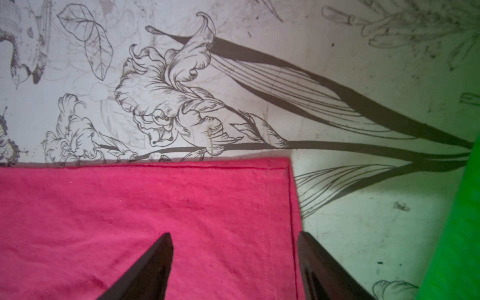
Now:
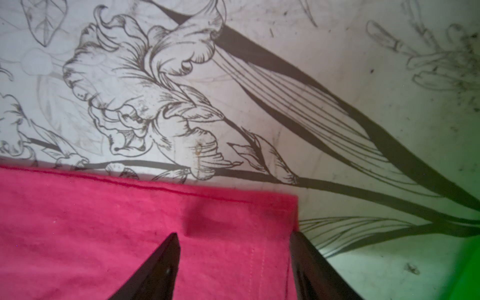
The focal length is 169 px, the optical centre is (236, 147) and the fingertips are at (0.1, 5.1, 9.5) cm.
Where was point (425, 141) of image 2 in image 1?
[390, 93]
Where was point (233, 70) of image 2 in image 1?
[226, 68]
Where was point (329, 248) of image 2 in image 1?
[323, 197]
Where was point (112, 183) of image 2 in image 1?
[154, 166]
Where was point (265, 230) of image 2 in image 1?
[267, 189]
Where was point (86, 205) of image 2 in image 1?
[139, 186]
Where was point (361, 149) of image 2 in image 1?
[336, 109]
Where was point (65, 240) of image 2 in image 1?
[129, 213]
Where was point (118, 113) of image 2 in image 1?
[152, 116]
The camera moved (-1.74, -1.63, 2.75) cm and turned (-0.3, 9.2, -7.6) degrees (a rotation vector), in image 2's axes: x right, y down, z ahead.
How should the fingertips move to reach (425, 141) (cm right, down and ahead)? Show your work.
In image 1: (390, 93)
Lens distortion: small
Without the rotation = (390, 93) rotated by (0.3, -9.2, 7.6) degrees = (351, 115)
Parallax in x = 351 − 425 = -74 px
Pixels from centre = 351 − 236 = 115 px
Depth = (focal length × move right − pixels from centre × move ahead) ÷ parallax = (169 × (-1.74) − 115 × 2.75) ÷ (-74) = (-294.06 − 316.25) ÷ (-74) = -610.31 ÷ (-74) = 8.2 cm
Right of the camera = (x − centre x) × depth ÷ focal length = (425 − 236) × 8.2 ÷ 169 = 9.2 cm
Down from the camera = (y − centre y) × depth ÷ focal length = (141 − 147) × 8.2 ÷ 169 = -0.3 cm
From the fingertips = (right, down, depth) − fingertips = (9.2, -0.3, 8.2) − (0.1, 5.1, 9.5) = (9.1, -5.4, -1.3) cm
Between the fingers? no
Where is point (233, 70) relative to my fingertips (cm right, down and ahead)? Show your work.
In image 1: (226, 68)
Lens distortion: small
Without the rotation = (226, 68) rotated by (0.3, -9.2, 7.6) degrees = (209, 63)
Parallax in x = 209 − 233 = -24 px
Pixels from centre = 209 − 236 = -27 px
Depth = (focal length × move right − pixels from centre × move ahead) ÷ parallax = (169 × (-1.74) − (-27) × 2.75) ÷ (-24) = (-294.06 − (-74.25)) ÷ (-24) = -219.81 ÷ (-24) = 9.2 cm
Right of the camera ≈ -0.1 cm
Down from the camera ≈ -3.9 cm
From the fingertips = (right, down, depth) − fingertips = (-0.1, -3.9, 9.2) − (0.1, 5.1, 9.5) = (-0.2, -9.0, -0.3) cm
Between the fingers? no
